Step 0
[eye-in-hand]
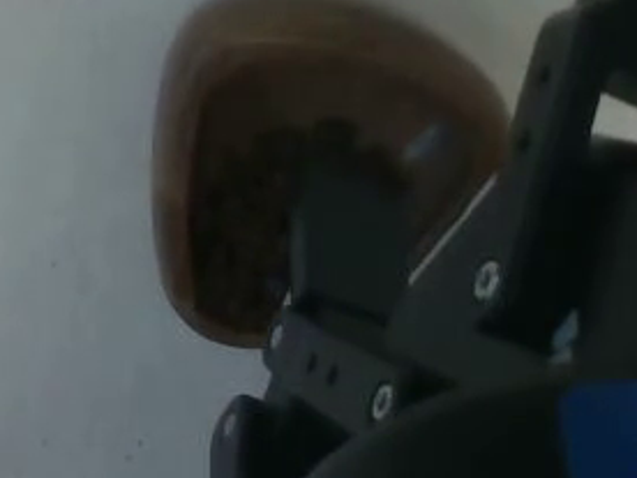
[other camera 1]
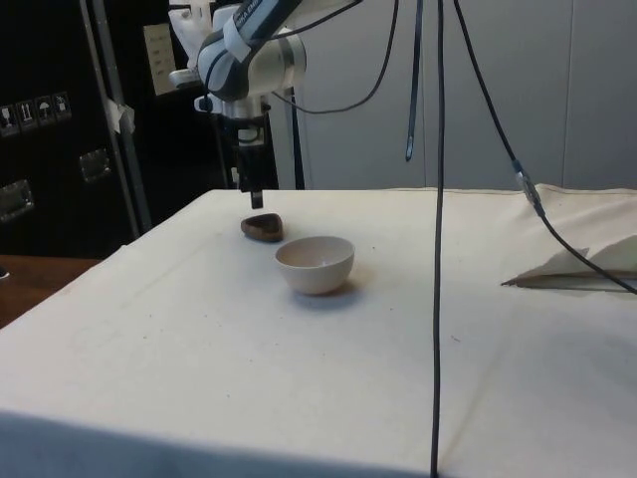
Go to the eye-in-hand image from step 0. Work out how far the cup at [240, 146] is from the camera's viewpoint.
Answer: 0.292 m
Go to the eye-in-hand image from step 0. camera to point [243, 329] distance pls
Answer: 0.327 m
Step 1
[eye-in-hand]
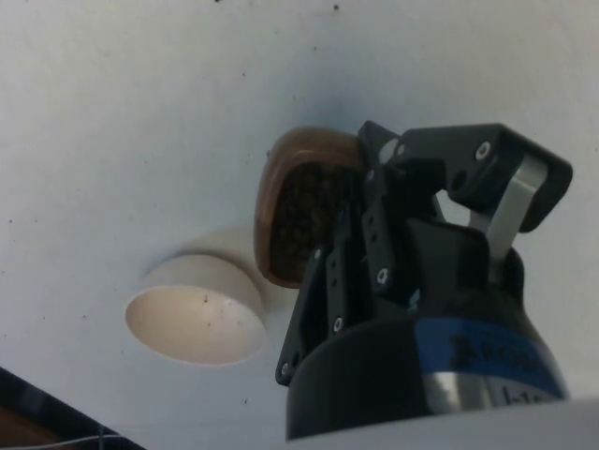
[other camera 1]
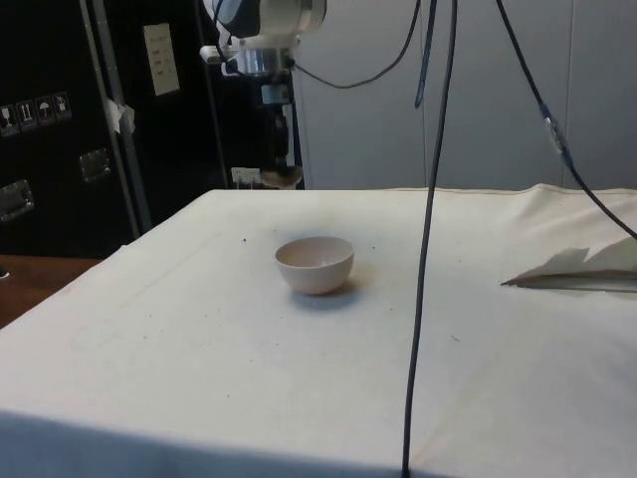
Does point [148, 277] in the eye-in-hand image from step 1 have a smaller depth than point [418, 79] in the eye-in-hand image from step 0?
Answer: no
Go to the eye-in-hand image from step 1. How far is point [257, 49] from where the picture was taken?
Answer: 0.339 m
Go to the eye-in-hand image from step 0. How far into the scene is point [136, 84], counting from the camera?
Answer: 0.310 m
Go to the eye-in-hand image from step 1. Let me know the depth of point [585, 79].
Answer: 0.333 m
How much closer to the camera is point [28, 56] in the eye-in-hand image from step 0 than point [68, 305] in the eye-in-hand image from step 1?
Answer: 0.258 m
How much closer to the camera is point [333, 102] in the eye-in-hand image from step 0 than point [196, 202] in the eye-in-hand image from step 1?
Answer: 0.155 m
